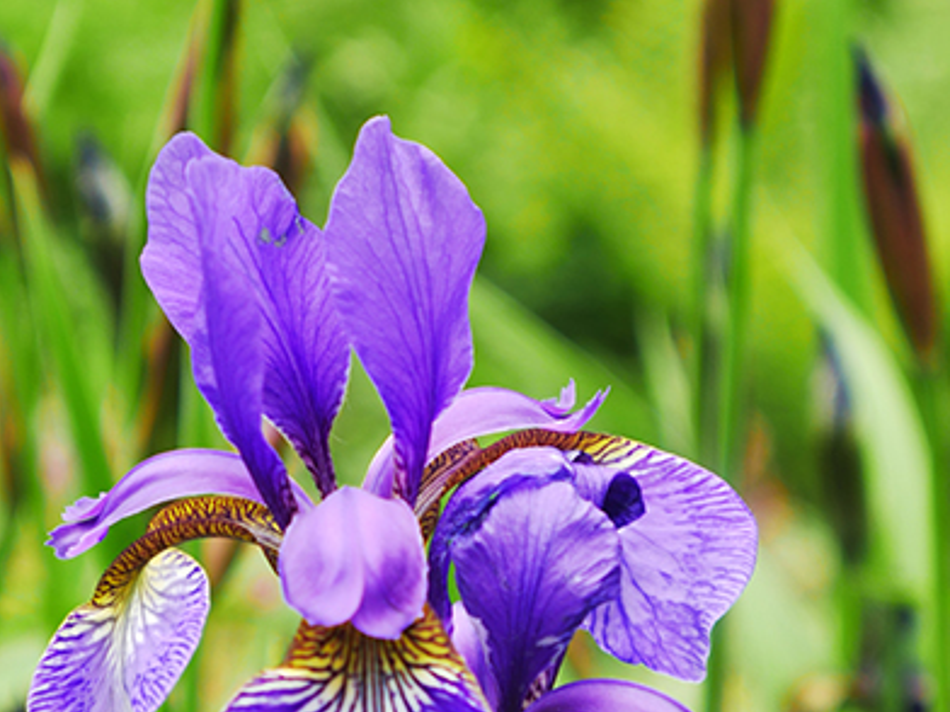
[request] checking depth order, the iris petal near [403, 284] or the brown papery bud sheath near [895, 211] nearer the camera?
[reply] The iris petal.
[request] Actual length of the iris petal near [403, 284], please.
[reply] 4.2 centimeters.
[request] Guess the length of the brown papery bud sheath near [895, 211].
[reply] 5.1 centimeters.
